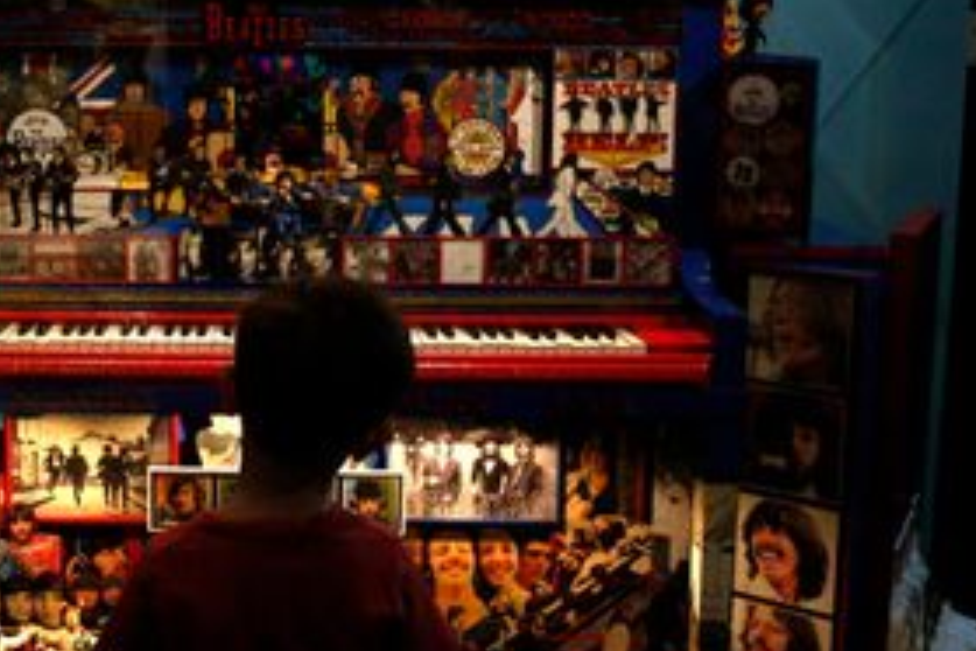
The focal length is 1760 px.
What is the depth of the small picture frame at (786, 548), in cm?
353.9
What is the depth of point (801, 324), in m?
3.492
